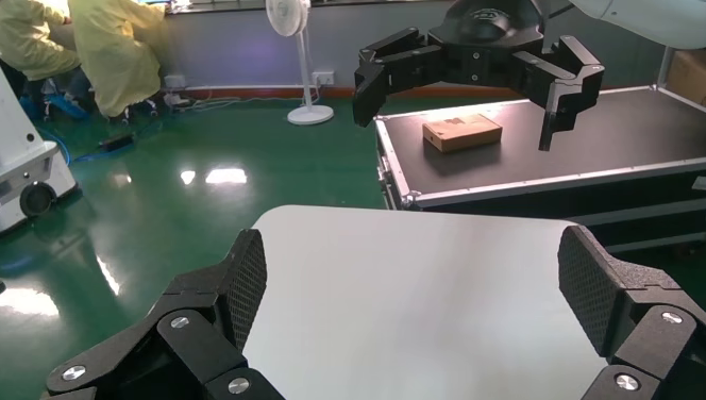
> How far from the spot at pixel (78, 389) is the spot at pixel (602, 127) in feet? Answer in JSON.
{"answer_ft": 6.1}
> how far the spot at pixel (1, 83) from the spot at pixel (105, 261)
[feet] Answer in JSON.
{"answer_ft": 3.2}
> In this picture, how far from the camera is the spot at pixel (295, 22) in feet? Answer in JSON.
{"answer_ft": 8.6}
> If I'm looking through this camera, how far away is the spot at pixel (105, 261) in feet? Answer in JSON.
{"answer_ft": 6.5}
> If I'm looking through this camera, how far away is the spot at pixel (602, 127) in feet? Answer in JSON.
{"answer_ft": 5.4}
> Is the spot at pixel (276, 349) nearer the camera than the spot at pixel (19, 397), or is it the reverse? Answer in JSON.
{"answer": "spot at pixel (276, 349)"}
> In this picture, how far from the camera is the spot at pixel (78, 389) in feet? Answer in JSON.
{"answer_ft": 0.3}
